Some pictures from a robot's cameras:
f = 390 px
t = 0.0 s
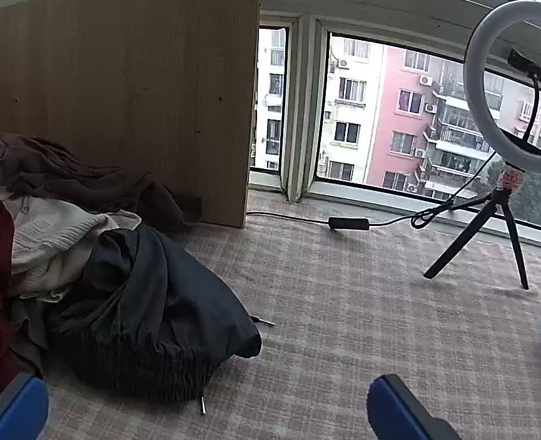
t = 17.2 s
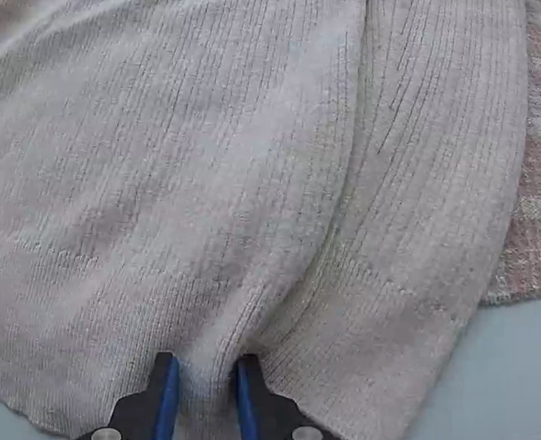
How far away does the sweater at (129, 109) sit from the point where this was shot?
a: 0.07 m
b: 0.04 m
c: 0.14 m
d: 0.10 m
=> c
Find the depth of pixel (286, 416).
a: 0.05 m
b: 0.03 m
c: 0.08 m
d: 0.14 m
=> c
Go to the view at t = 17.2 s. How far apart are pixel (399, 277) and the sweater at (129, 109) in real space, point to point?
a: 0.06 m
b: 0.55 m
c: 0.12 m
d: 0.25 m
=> c
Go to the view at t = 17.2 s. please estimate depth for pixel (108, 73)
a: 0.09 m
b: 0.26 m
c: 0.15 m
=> c
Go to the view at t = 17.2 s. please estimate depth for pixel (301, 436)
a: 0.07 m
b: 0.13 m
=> a
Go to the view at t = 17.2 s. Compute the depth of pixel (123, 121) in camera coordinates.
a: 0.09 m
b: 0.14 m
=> b
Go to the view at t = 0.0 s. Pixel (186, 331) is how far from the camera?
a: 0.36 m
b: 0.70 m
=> a
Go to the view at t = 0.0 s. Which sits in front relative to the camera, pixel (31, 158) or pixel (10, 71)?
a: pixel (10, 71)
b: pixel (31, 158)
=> b
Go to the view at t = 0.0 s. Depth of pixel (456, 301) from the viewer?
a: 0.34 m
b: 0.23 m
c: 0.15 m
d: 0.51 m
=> d
